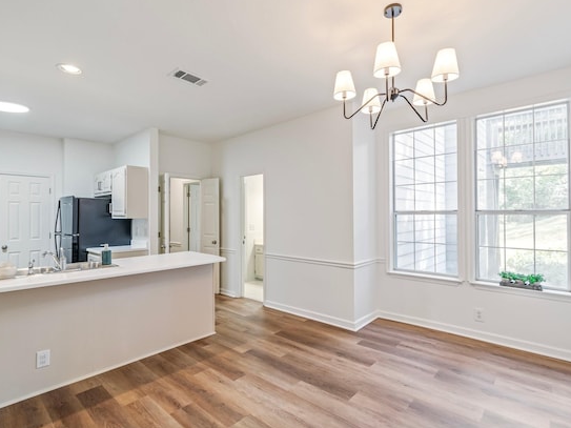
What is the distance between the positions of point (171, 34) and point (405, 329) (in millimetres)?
3780

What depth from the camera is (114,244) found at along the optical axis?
511 centimetres

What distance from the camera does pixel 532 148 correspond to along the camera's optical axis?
309 centimetres

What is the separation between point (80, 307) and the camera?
2.72 meters

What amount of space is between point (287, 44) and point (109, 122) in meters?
3.24

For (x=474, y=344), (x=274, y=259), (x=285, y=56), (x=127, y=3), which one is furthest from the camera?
(x=274, y=259)

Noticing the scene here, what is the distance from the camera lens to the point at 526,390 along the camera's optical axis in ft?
7.88

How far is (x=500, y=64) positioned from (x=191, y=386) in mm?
3875

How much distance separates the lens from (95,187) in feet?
18.4

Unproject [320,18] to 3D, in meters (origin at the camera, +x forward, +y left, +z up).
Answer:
(2.13, -0.24, 1.34)

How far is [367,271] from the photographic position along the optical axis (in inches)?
157

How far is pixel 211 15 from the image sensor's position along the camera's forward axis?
2119mm

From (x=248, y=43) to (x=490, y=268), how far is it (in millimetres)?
3328

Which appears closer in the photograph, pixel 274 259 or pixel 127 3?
pixel 127 3

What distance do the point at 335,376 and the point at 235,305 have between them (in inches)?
97.6

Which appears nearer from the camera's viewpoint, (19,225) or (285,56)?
(285,56)

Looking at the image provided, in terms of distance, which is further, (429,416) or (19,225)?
(19,225)

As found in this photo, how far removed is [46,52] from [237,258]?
3.58 metres

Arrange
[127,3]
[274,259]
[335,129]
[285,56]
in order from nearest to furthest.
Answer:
[127,3]
[285,56]
[335,129]
[274,259]

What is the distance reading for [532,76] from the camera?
2987mm

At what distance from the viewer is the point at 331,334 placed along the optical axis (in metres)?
3.60

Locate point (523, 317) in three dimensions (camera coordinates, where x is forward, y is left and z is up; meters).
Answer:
(3.08, -2.40, -1.04)

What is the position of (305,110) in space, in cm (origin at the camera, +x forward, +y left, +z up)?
(403, -27, 134)
